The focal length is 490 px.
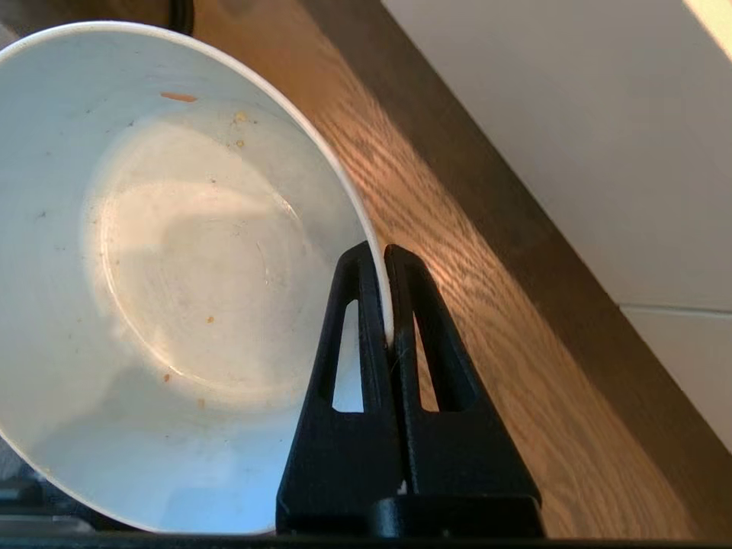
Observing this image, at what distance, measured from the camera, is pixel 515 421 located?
673mm

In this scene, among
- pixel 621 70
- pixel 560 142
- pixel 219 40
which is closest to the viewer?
pixel 621 70

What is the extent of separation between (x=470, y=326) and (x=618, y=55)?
1.322ft

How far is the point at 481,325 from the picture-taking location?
0.669m

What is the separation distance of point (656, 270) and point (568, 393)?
0.279 m

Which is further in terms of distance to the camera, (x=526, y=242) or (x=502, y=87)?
(x=526, y=242)

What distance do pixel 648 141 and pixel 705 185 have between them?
4.7 cm

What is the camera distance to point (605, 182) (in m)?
0.430

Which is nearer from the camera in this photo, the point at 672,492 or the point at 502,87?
the point at 502,87

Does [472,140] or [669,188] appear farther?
[472,140]

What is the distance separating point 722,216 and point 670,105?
87 millimetres

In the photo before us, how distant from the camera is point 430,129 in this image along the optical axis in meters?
0.673

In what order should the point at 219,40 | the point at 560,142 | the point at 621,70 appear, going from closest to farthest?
the point at 621,70
the point at 560,142
the point at 219,40

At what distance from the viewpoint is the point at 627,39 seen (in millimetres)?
310

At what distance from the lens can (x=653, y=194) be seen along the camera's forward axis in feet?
1.267

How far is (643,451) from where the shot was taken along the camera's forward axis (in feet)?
2.251

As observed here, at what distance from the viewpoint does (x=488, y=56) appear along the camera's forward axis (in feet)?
1.494

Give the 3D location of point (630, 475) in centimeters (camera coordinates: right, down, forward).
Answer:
(36.0, 27.5, 68.4)

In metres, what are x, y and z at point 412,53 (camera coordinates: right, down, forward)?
(0.062, -0.302, 0.676)

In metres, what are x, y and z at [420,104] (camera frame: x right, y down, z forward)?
(0.073, -0.232, 0.674)

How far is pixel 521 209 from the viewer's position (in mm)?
676

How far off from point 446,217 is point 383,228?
86mm

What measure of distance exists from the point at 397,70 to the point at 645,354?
1.694ft
